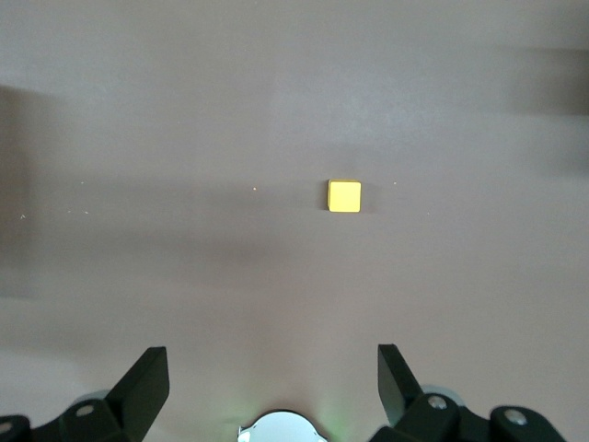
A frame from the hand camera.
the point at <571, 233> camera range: 0.632 m
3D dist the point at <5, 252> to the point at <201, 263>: 0.378 m
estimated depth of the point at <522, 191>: 0.619 m
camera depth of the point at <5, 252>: 0.675 m
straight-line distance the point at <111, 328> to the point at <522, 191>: 0.811 m
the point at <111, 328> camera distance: 0.702 m
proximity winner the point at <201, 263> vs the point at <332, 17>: the point at <332, 17>
